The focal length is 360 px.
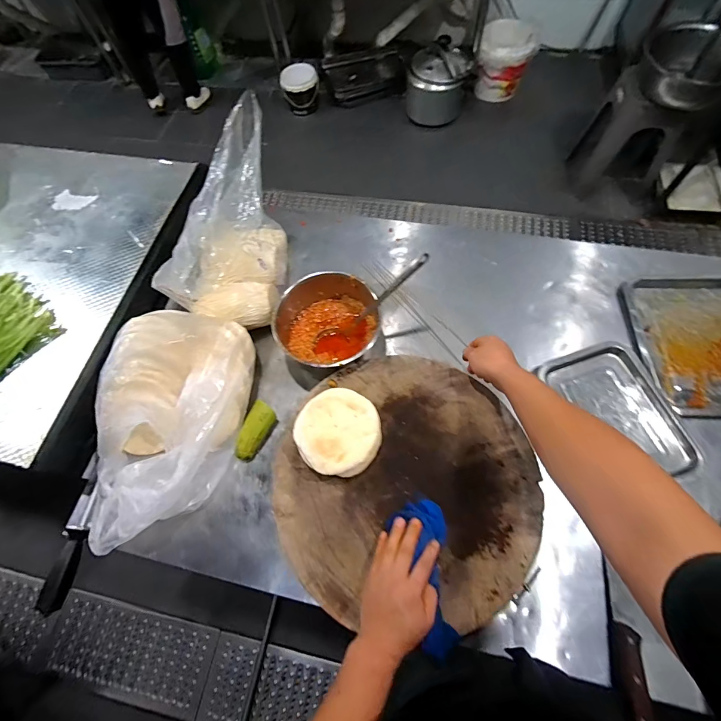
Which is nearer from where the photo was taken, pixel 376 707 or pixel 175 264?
pixel 376 707

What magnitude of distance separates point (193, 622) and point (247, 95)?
1.53m

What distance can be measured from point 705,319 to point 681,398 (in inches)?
7.62

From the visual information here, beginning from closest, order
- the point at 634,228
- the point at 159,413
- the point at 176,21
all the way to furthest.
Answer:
the point at 159,413 < the point at 634,228 < the point at 176,21

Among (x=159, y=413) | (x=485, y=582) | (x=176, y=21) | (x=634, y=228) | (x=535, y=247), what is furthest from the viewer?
(x=176, y=21)

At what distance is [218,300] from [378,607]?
0.57 metres

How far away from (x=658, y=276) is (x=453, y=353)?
462 millimetres

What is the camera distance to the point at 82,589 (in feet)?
3.83

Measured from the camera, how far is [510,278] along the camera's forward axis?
0.79 m

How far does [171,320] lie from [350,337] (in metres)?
0.33

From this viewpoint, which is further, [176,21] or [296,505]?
[176,21]

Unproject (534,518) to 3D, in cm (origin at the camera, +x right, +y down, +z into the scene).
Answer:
(25.4, 23.0, 52.4)

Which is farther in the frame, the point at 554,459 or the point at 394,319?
the point at 394,319

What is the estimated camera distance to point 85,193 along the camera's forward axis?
0.81m

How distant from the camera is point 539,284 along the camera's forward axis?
782mm

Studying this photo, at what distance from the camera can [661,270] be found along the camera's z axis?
0.76 m

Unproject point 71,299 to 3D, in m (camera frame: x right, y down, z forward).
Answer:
(-0.549, -0.115, 0.684)

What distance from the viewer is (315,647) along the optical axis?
3.995 feet

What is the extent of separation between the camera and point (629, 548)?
0.31 m

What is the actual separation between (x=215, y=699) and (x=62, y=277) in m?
1.32

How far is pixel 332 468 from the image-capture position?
1.720 ft

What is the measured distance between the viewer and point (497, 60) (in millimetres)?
1961

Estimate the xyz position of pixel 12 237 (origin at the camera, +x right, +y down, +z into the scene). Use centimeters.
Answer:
(-75.0, -26.6, 77.5)
